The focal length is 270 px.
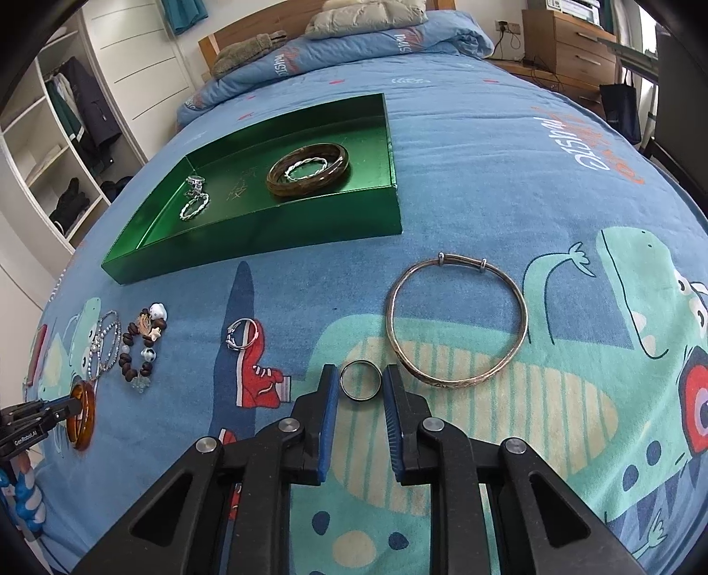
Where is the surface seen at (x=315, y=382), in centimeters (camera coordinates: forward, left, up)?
(12.2, 2.1, -3.8)

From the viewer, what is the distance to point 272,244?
0.166m

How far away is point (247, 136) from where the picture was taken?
0.949 feet

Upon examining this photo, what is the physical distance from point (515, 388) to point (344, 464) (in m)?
0.080

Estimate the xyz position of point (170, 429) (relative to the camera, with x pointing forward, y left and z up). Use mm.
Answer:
(120, 113, -76)

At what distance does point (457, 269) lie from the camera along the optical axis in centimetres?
13.7

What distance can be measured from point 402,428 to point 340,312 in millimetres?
73

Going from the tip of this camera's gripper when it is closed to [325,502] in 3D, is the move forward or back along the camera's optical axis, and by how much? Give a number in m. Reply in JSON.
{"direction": "back", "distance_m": 0.036}

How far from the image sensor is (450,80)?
0.408 m

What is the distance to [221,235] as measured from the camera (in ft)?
0.524

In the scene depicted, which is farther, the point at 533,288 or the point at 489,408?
the point at 533,288

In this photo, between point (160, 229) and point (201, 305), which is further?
point (160, 229)

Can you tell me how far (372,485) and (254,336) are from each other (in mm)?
96

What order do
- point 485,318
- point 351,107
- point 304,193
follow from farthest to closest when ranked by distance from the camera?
point 351,107 → point 304,193 → point 485,318

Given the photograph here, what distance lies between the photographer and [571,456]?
0.076 metres

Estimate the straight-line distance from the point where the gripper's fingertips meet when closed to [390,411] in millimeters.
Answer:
40

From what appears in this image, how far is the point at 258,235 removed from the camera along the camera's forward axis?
0.160 metres

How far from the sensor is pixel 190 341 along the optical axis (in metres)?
0.148

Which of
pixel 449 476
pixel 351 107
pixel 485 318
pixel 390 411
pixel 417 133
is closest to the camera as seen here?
pixel 449 476

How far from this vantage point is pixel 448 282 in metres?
0.134

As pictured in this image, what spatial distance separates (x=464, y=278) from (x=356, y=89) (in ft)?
1.718

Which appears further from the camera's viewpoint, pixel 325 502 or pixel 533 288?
pixel 533 288

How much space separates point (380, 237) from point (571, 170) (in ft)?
0.617

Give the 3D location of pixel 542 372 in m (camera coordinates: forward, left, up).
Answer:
(0.100, -0.082, -0.032)

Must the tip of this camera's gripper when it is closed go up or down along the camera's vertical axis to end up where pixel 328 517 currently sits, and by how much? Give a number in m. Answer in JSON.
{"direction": "down", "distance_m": 0.055}

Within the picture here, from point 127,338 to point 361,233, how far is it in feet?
0.665

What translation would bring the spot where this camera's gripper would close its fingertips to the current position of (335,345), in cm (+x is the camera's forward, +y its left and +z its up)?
(0.0, 1.3, 1.6)
